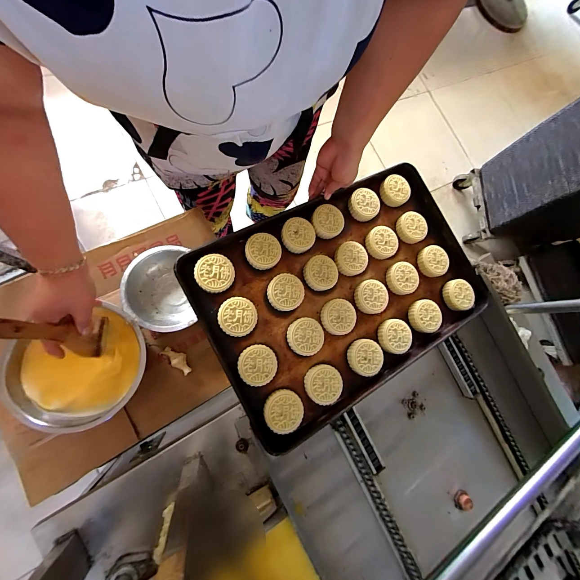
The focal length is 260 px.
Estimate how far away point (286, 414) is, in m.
0.471
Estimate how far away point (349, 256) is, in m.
0.559
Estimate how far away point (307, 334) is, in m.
0.504
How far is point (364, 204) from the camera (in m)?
0.590
